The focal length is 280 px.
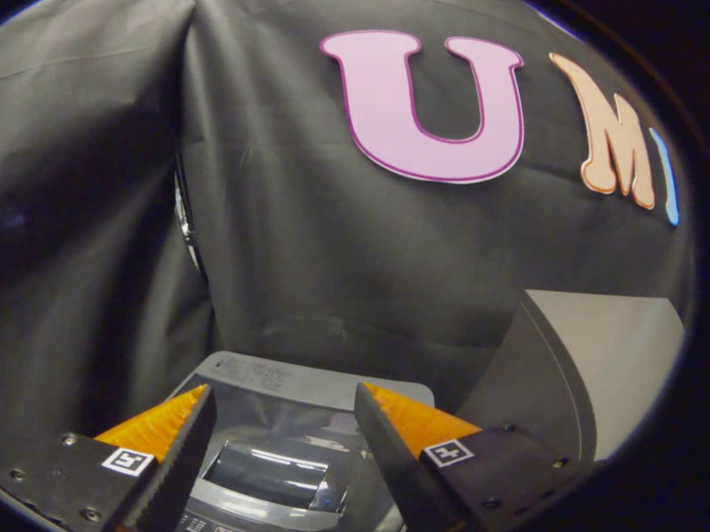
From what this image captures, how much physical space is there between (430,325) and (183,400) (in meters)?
0.284

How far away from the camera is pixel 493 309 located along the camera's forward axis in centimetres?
31.3

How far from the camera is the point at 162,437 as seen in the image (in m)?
0.071

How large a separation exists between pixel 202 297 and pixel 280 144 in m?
0.272

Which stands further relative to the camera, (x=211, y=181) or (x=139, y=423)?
(x=211, y=181)

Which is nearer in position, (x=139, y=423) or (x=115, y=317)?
(x=139, y=423)

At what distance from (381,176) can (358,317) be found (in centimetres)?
18.9

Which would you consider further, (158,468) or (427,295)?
(427,295)

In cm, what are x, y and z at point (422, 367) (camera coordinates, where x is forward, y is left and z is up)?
(34.5, -9.5, -14.8)

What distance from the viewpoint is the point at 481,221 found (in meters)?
0.284

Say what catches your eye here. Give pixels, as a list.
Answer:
- washer (280, 506)
- grey panel (592, 368)

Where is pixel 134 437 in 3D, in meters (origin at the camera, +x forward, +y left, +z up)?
(0.064, 0.079, -0.077)

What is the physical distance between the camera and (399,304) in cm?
33.1

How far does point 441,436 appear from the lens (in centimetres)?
9.2

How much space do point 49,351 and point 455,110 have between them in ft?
1.823

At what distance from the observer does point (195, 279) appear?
0.362 m

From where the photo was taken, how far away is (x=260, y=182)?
303 mm

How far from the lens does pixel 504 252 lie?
293mm
